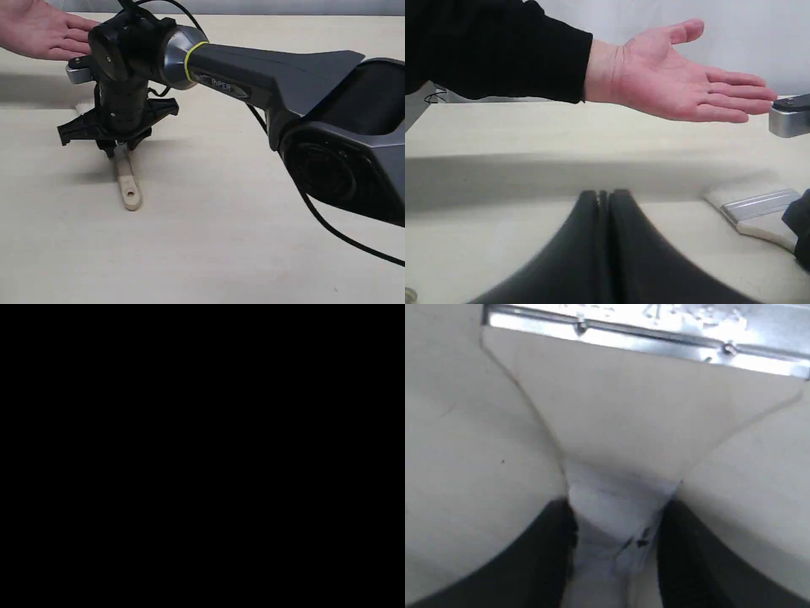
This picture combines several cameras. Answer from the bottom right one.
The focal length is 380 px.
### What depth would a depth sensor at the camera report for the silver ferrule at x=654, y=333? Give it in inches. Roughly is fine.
approx. 4 inches

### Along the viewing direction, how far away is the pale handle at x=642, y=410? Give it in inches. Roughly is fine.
approx. 4 inches

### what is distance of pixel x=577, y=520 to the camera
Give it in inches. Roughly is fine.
approx. 4 inches

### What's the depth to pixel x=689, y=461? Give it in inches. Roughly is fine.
approx. 4 inches

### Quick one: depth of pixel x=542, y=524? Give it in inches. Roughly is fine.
approx. 4 inches

